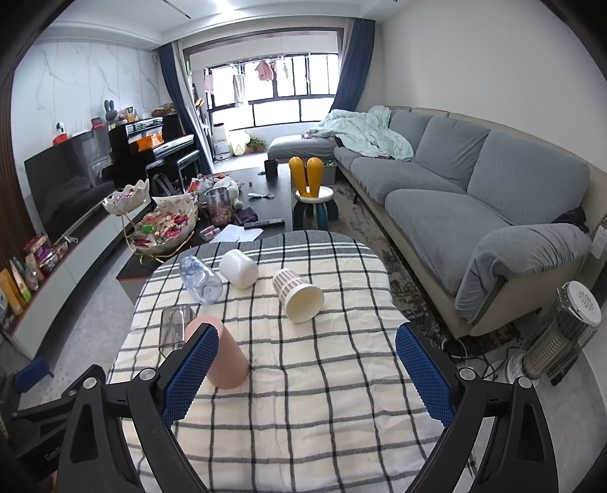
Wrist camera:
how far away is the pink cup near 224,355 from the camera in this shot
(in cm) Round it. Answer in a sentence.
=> I'd estimate 28 cm.
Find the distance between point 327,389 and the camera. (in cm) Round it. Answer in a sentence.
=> It's roughly 30 cm from the lens.
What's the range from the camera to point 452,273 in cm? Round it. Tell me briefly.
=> Approximately 66 cm.
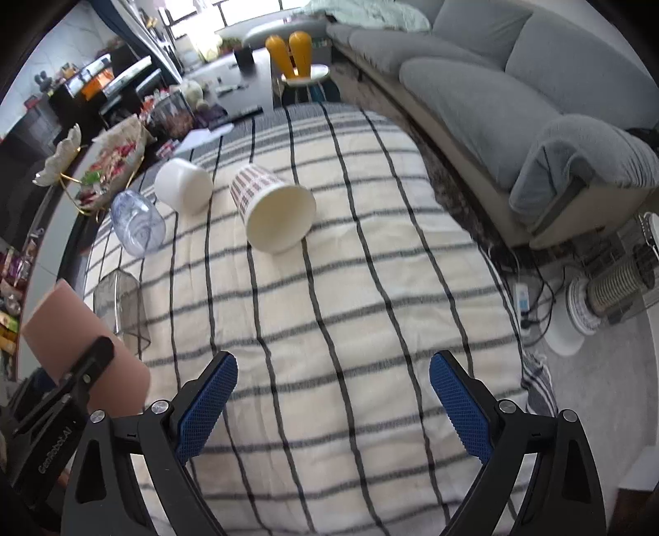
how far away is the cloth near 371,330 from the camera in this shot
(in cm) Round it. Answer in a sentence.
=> I'd estimate 22 cm.
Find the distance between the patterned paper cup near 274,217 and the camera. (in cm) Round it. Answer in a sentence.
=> It's roughly 22 cm from the lens.
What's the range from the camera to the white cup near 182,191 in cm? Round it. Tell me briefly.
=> Approximately 25 cm.
